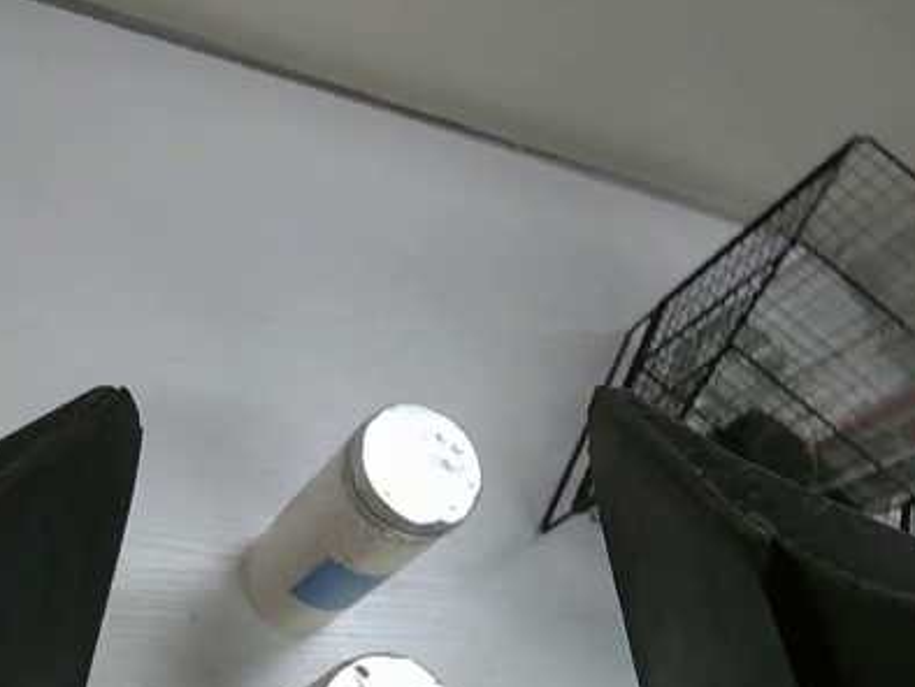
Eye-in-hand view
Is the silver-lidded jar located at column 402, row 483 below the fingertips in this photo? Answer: yes
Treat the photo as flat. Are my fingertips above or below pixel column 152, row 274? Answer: below
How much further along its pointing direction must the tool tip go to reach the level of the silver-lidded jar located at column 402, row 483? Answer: 9.5 cm
